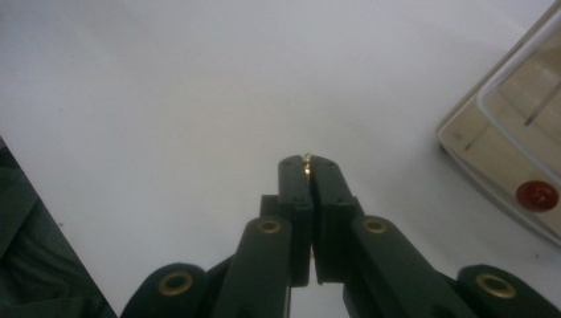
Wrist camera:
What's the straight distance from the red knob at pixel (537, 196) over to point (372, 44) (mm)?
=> approx 187 mm
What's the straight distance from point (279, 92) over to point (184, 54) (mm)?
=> approx 96 mm
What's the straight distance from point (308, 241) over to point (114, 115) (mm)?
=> approx 220 mm
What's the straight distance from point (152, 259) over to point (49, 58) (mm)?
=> approx 209 mm
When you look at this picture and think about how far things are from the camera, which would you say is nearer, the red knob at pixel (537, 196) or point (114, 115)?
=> The red knob at pixel (537, 196) sits closer.
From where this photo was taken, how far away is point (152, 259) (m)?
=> Maybe 0.189 m.
